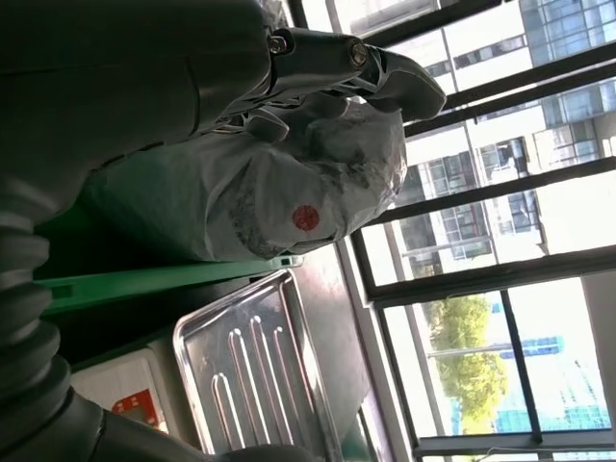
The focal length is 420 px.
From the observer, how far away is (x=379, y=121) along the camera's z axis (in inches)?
13.16

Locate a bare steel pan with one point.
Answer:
[253, 370]

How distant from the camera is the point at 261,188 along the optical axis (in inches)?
13.07

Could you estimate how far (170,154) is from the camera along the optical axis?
0.342 metres

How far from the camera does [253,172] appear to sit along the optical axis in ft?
1.100

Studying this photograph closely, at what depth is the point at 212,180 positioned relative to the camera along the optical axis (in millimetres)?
339

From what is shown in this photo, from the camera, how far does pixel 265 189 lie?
331 millimetres
